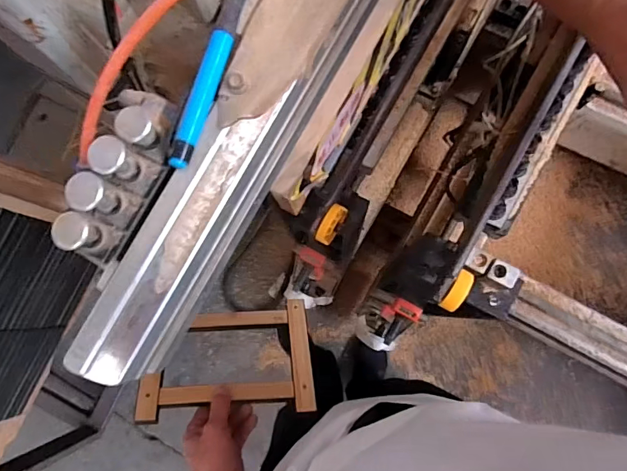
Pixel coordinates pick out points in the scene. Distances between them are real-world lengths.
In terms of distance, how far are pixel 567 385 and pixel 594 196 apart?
0.628m

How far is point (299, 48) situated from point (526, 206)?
147.0cm

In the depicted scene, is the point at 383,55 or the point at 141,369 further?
the point at 383,55

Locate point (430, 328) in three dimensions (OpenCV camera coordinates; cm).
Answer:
(38.9, 31.5, 147.8)

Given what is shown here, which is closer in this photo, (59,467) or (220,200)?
(220,200)

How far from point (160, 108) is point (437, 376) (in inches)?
54.71

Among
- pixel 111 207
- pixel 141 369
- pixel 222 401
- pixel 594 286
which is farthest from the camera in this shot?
pixel 594 286

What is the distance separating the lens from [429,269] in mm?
563

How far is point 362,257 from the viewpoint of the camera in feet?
4.795

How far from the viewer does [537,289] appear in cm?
116.0

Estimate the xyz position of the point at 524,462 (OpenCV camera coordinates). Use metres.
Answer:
(0.127, 0.138, 0.267)

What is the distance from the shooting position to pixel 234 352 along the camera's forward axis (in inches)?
58.97

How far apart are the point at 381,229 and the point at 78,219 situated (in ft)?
3.661

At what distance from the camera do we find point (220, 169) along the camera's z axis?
0.811 ft

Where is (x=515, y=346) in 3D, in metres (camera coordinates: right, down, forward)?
(0.650, 0.363, 1.440)

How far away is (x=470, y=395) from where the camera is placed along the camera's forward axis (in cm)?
141.3

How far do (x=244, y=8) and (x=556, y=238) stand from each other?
152.5 centimetres

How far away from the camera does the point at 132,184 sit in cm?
23.5

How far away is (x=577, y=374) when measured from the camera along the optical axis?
143.0cm

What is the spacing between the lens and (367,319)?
120.2 cm

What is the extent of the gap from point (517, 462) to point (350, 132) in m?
0.345

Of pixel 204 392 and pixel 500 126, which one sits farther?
pixel 500 126

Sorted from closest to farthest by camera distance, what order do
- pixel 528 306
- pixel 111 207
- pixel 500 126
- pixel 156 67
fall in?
pixel 111 207, pixel 156 67, pixel 500 126, pixel 528 306
